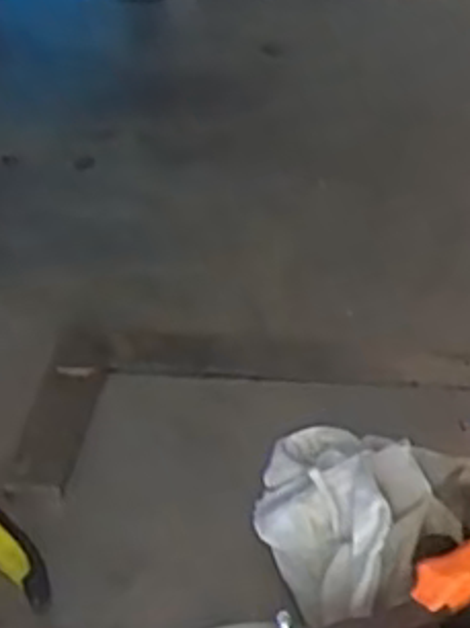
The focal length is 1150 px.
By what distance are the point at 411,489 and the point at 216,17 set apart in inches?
21.02

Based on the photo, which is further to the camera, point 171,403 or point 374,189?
point 374,189

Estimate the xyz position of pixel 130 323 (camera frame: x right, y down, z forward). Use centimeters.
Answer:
(-5.5, 0.5, 62.1)

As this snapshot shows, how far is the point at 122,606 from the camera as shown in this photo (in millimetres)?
483

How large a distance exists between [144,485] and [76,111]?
0.360 meters

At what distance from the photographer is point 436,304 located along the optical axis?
2.035ft

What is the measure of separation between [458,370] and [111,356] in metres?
0.179

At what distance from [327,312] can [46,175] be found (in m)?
0.222

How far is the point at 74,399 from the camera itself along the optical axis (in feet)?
1.895

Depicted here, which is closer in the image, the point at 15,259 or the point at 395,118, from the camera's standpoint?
the point at 15,259

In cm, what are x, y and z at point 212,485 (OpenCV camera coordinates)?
(-1.0, 8.0, 53.7)

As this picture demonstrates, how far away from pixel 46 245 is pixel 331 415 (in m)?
0.215

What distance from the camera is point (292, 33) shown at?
34.38 inches

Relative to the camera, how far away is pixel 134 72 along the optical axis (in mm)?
850

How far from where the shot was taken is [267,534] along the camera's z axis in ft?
1.581

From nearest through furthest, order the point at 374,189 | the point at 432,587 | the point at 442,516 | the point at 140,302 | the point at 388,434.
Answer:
1. the point at 432,587
2. the point at 442,516
3. the point at 388,434
4. the point at 140,302
5. the point at 374,189

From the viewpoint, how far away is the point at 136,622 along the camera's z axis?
1.561 feet

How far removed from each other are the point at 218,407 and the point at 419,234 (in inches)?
7.17

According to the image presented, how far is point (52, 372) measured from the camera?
588 mm

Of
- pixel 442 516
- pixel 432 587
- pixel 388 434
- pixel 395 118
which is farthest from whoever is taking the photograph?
pixel 395 118

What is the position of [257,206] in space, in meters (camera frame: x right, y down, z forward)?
(0.014, -0.065, 0.700)

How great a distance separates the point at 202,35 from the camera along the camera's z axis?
0.873m
